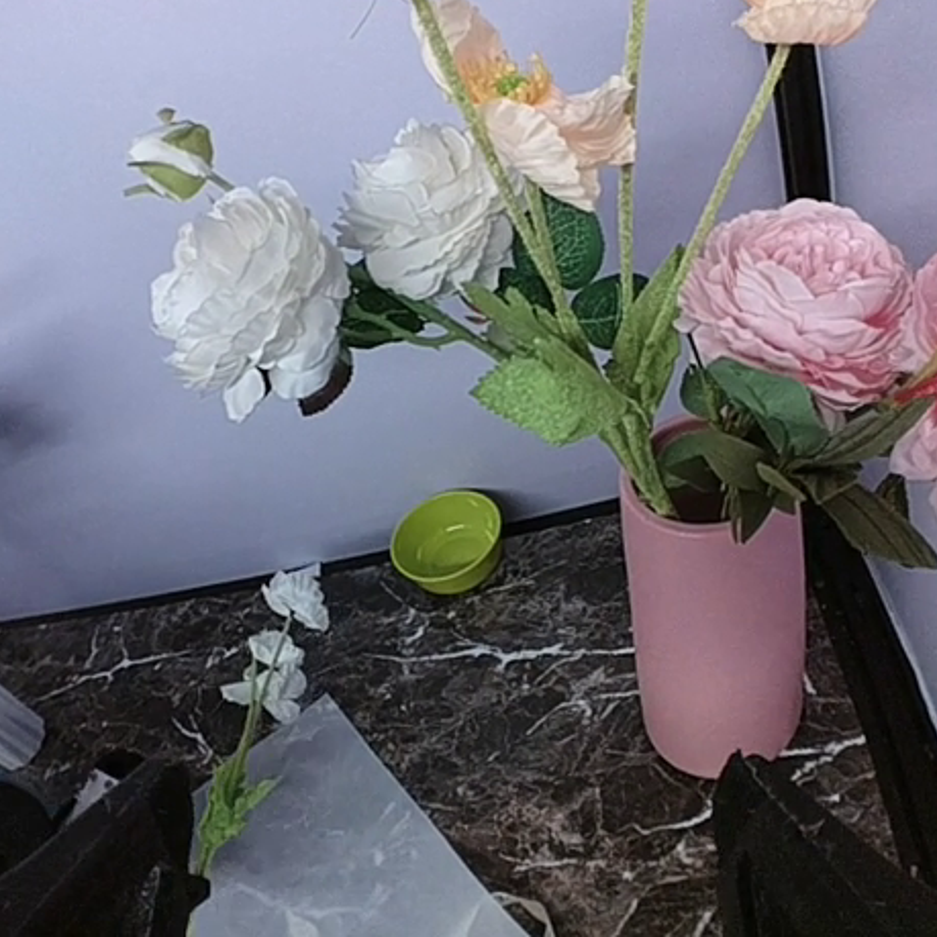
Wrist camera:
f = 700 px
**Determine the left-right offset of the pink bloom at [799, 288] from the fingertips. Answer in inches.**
right: 3.5

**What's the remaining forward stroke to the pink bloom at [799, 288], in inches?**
4.0

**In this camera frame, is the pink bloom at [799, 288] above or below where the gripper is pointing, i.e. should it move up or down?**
up

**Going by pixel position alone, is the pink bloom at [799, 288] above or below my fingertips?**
above

